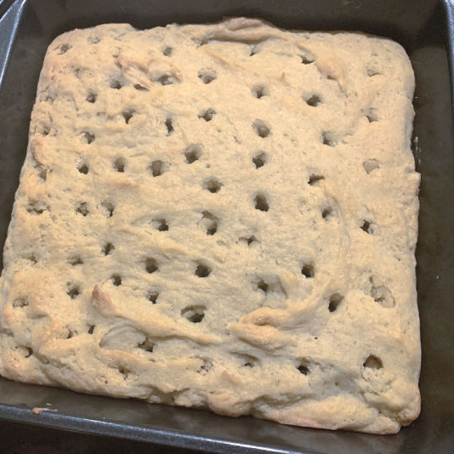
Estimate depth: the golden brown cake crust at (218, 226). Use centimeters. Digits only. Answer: 33.2
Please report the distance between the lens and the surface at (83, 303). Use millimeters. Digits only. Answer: 332
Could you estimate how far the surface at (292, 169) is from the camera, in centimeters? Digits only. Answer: 33.5
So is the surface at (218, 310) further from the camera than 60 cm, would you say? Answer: No
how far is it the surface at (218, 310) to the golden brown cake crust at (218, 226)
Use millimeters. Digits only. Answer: 36
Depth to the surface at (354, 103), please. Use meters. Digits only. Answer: 0.349
